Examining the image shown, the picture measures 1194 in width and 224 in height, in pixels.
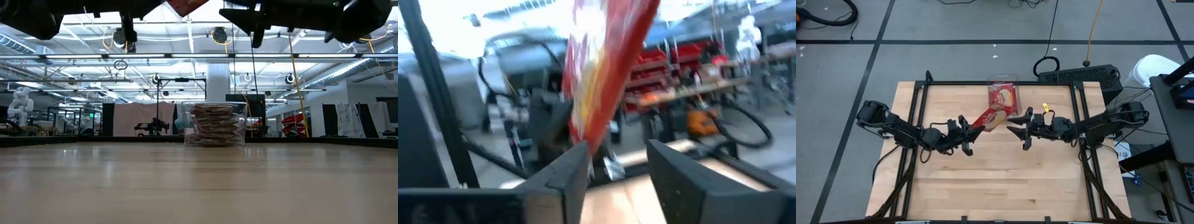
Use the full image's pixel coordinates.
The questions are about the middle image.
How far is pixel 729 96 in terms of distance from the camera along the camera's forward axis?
137.45 inches

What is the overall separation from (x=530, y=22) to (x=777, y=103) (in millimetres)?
4694

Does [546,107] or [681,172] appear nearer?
[681,172]

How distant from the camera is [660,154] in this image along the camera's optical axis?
8.8cm

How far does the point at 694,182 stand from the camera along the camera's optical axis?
6.3cm

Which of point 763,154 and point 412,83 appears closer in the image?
point 763,154

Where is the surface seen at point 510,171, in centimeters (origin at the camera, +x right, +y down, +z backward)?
(-24.4, 16.5, -55.8)

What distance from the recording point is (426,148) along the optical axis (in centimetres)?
268.3

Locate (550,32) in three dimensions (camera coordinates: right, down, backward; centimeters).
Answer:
(-102.0, -173.4, -428.5)

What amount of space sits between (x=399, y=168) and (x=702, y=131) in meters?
3.80

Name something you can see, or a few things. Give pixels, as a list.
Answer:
- packet (600, 68)

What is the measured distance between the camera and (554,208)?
0.05 m

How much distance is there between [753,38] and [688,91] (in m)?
1.10

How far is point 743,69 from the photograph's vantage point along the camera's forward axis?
125.94 inches

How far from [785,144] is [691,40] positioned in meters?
2.91

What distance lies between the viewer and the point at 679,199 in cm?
7.3

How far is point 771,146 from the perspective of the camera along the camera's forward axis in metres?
2.23

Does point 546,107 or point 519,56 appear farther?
point 519,56
